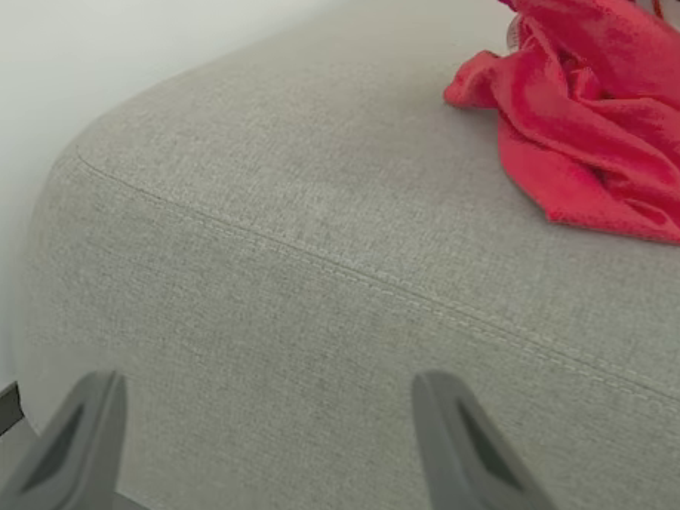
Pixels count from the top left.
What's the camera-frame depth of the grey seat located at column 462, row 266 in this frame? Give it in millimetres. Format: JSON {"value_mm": 353}
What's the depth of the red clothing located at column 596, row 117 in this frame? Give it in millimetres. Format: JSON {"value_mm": 377}
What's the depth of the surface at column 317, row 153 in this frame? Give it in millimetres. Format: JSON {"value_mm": 404}
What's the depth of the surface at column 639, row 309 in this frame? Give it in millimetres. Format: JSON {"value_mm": 341}
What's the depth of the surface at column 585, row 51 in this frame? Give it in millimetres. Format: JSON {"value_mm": 381}
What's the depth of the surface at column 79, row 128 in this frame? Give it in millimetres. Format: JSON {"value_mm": 573}
